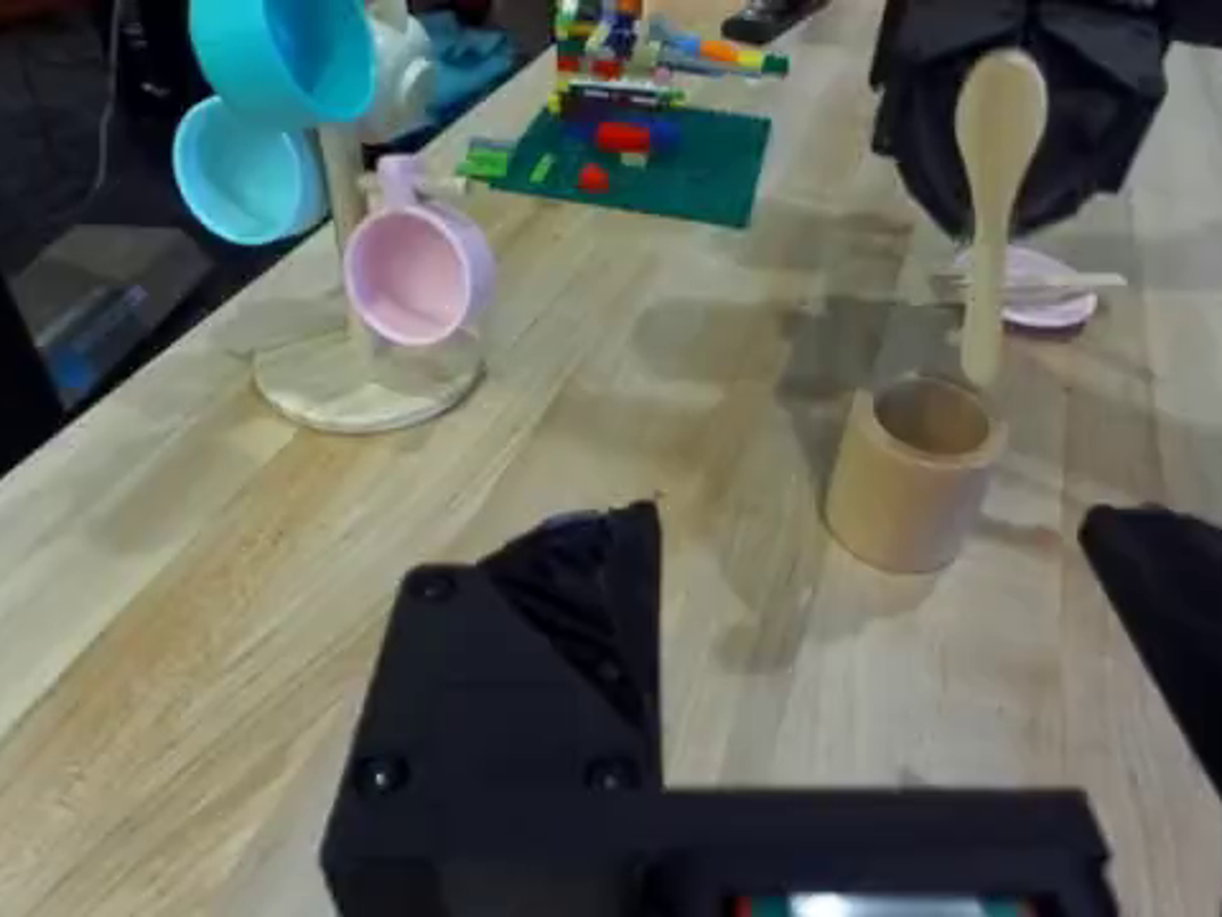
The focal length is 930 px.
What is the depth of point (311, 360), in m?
0.421
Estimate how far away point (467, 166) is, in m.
0.577
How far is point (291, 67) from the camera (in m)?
0.296
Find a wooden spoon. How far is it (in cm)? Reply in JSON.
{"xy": [1001, 115], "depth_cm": 24.8}
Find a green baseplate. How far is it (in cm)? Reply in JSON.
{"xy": [696, 182], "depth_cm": 59.3}
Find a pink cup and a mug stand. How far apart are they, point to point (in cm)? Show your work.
Pink cup: pixel (418, 268), depth: about 37.8 cm
Mug stand: pixel (344, 383), depth: about 41.0 cm
Difference in the image plane: about 6.0 cm
Depth difference = 41.0 - 37.8 = 3.2 cm
Distance = sqrt(difference in the image plane^2 + depth difference^2) = sqrt(6.0^2 + 3.2^2) = 6.8 cm
